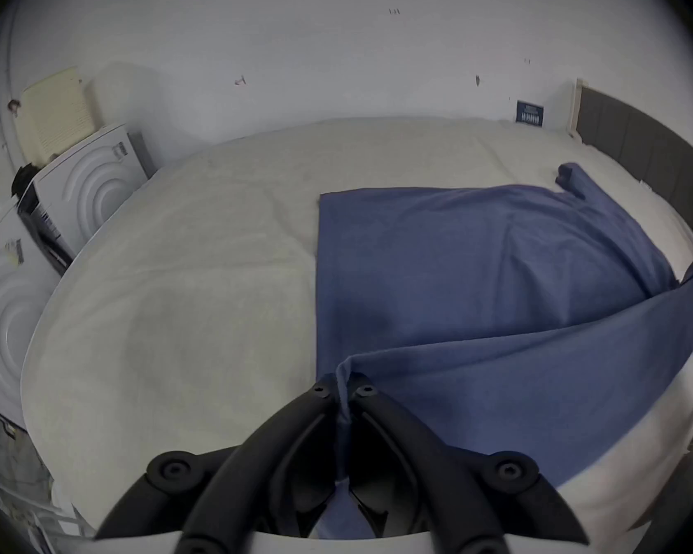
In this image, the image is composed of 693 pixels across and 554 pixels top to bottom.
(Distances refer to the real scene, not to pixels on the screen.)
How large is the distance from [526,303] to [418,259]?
11.2 centimetres

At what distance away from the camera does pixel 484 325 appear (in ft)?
0.539

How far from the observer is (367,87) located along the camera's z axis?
71.4 cm

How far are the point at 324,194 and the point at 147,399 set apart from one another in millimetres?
332

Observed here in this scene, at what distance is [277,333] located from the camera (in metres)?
0.189

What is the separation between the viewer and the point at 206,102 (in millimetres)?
706

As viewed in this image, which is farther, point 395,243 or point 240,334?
point 395,243

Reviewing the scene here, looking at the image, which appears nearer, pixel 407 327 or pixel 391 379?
pixel 391 379

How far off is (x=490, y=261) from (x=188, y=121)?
4.048 ft

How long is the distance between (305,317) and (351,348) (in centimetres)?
5.0

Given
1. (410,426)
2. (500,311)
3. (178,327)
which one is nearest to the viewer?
(410,426)

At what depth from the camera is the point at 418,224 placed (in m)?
0.253

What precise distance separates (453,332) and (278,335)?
0.460ft

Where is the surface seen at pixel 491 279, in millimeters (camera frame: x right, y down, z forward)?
(138, 3, 196)

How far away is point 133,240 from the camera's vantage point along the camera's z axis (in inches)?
13.34

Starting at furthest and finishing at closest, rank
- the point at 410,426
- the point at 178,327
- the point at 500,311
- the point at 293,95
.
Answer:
the point at 293,95
the point at 178,327
the point at 500,311
the point at 410,426

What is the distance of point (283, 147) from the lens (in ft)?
1.784

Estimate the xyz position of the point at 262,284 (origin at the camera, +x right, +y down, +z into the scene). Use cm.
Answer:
(-8.4, 0.7, 22.6)

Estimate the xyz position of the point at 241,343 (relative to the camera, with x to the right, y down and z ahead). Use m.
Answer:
(-0.091, 0.058, 0.185)

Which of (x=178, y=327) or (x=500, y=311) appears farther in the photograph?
(x=178, y=327)

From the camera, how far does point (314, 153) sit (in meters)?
0.466

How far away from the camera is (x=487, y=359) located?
14.2cm

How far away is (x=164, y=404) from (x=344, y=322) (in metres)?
0.181
